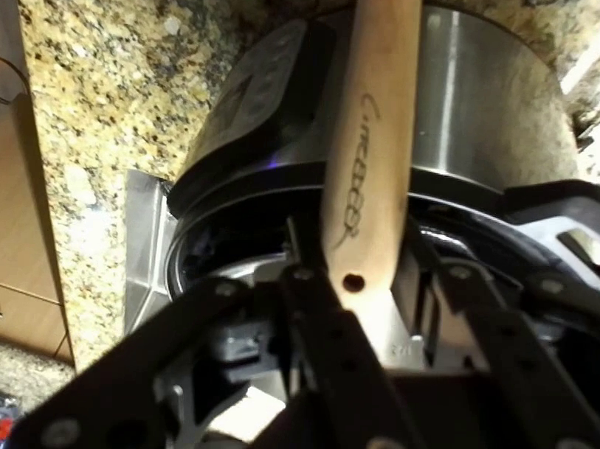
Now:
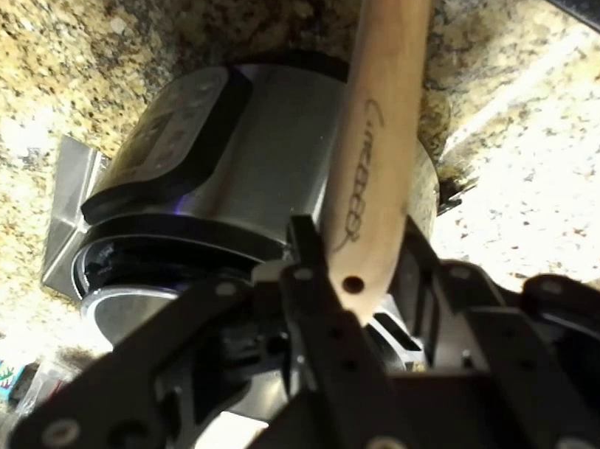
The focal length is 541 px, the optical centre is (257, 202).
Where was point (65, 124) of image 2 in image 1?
[129, 156]
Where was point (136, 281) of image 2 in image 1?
[241, 256]
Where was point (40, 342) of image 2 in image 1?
hidden
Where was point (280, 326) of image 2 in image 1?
on the gripper
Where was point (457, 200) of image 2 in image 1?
[588, 138]
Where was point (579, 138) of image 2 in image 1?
out of view
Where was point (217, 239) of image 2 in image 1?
hidden
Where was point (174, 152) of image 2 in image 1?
[266, 104]
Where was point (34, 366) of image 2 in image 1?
hidden
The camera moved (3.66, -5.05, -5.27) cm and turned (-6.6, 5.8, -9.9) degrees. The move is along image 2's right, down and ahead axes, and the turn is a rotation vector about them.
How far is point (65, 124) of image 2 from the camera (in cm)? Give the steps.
In image 1: (129, 156)
Lens distortion: small
With the camera's turn undone = (129, 156) rotated by (6.6, -5.8, 9.9) degrees = (83, 63)
Shift in y = 63 - 124 = -61 px
Pixels from centre = 63 - 202 = -139 px
Depth = (focal length * move down - pixels from centre * move ahead) / shift = (541 * (-5.05) - (-139) * (-5.27)) / (-61) = (-2732.05 - 732.53) / (-61) = -3464.58 / (-61) = 56.8 cm
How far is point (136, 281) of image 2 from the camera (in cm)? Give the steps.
In image 1: (241, 256)
Lens distortion: small
With the camera's turn undone = (241, 256) rotated by (6.6, -5.8, 9.9) degrees = (183, 186)
Shift in y = 186 - 281 = -95 px
Pixels from centre = 186 - 202 = -16 px
Depth = (focal length * move down - pixels from centre * move ahead) / shift = (541 * (-5.05) - (-16) * (-5.27)) / (-95) = (-2732.05 - 84.32) / (-95) = -2816.37 / (-95) = 29.6 cm
